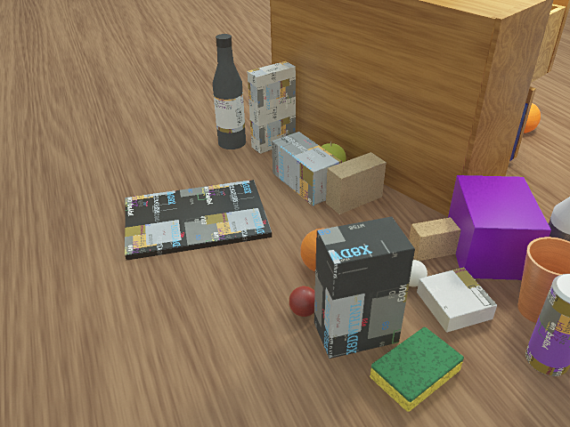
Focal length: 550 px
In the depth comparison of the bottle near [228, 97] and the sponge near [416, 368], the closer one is the sponge.
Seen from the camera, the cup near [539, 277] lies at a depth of 28.0 inches.
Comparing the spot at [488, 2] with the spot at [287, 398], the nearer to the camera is the spot at [287, 398].
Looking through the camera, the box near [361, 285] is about 25.6 inches away.
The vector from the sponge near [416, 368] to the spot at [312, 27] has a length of 25.3 inches.
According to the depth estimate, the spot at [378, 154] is 40.2 inches from the camera.
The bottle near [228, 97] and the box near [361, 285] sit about 22.6 inches from each other.
